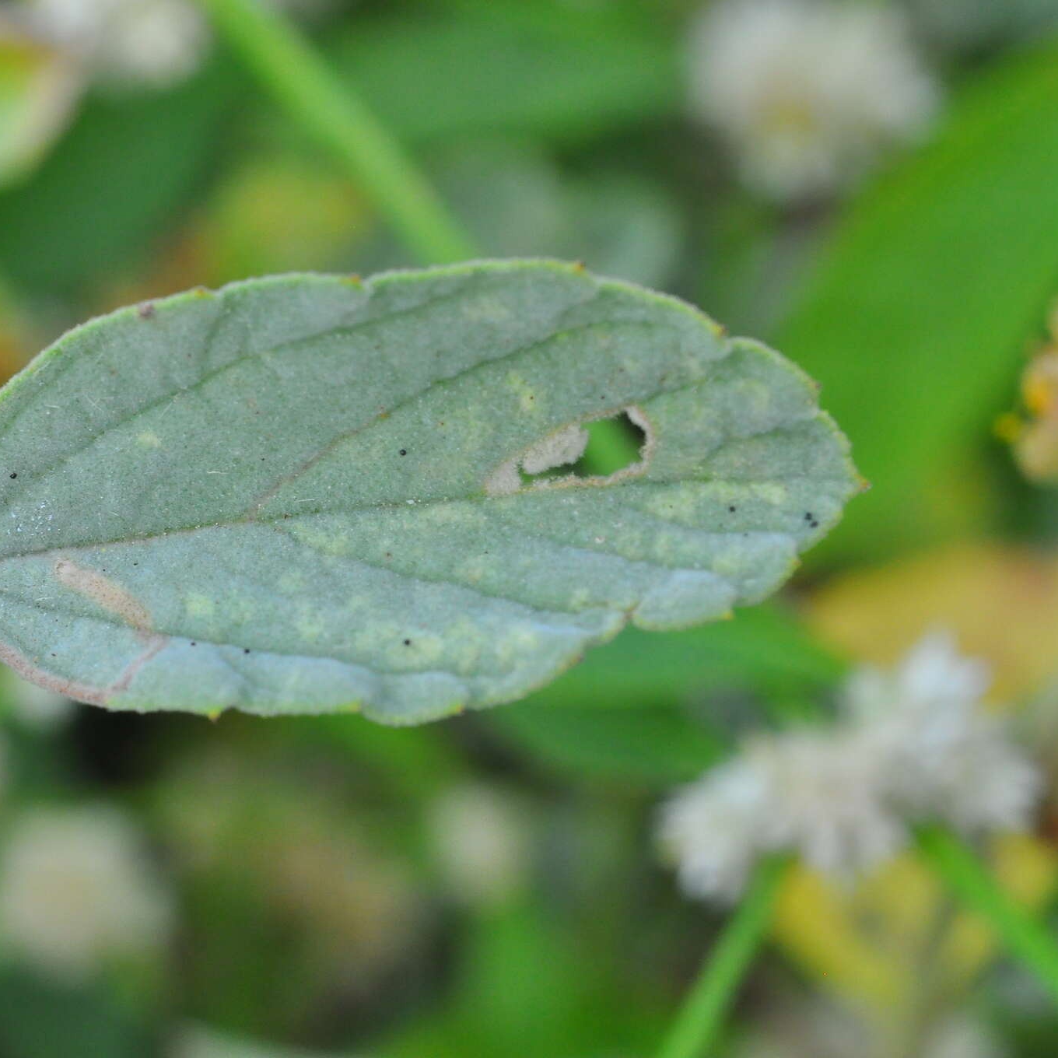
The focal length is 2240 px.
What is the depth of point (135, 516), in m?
0.078
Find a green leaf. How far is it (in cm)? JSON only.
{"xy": [371, 491], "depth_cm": 7.7}
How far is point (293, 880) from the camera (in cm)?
15.3
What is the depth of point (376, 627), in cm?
7.5
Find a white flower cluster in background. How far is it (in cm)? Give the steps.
Pixel: (859, 779)
Opposite edges: (670, 849), (999, 725)
Size in pixels = sqrt((999 - 670)^2 + (849 - 725)^2) = 352 px
Physical size ≈ 1.8 cm
Depth = focal length * physical size / size in pixels = 2240 * 1.8 / 352 = 11.5 cm
